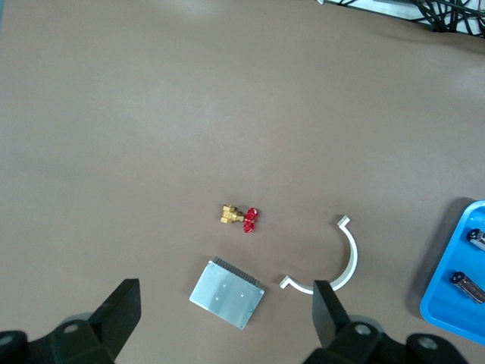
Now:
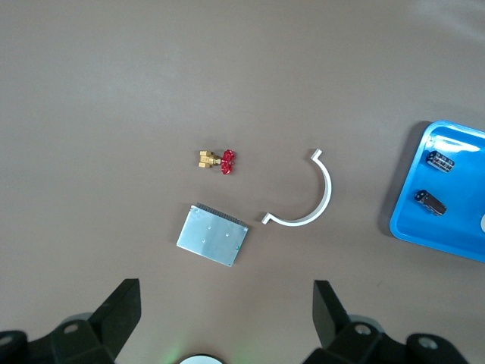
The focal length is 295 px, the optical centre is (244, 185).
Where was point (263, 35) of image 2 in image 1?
[298, 97]
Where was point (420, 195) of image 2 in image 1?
[457, 277]
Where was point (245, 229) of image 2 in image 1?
[262, 292]
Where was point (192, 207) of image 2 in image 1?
[210, 262]
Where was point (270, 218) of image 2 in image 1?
[288, 283]
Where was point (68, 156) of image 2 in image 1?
[95, 196]
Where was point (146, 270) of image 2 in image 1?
[156, 320]
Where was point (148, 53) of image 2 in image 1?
[183, 106]
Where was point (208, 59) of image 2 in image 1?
[241, 116]
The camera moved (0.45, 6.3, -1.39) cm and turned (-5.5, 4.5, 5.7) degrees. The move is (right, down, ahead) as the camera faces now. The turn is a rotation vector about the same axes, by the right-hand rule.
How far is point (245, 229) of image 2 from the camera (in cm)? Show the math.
Same point in image 1: (262, 292)
Lens distortion: small
Corrected for the turn = (262, 292) rotated by (5.5, -4.5, -5.7) degrees = (247, 260)
Disparity in y = 260 - 229 = 31 px
Pixels from centre = 260 - 185 = 75 px
Depth = (focal length × move down - pixels from centre × move ahead) / disparity = (295 × 6.3 - 75 × (-1.39)) / 31 = (1858.5 - (-104.25)) / 31 = 1962.75 / 31 = 63.3 cm
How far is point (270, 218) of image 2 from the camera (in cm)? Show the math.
Same point in image 1: (288, 283)
Lens distortion: small
Corrected for the turn = (288, 283) rotated by (5.5, -4.5, -5.7) degrees = (272, 248)
Disparity in y = 248 - 218 = 30 px
Pixels from centre = 248 - 185 = 63 px
Depth = (focal length × move down - pixels from centre × move ahead) / disparity = (295 × 6.3 - 63 × (-1.39)) / 30 = (1858.5 - (-87.57)) / 30 = 1946.07 / 30 = 64.9 cm
